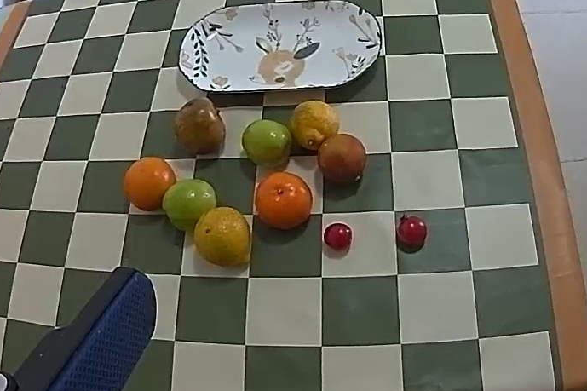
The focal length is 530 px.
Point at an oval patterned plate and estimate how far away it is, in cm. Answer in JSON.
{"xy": [293, 44], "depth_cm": 71.2}
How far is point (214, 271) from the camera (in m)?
0.543
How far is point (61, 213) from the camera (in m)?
0.582
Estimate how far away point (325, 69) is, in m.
0.686
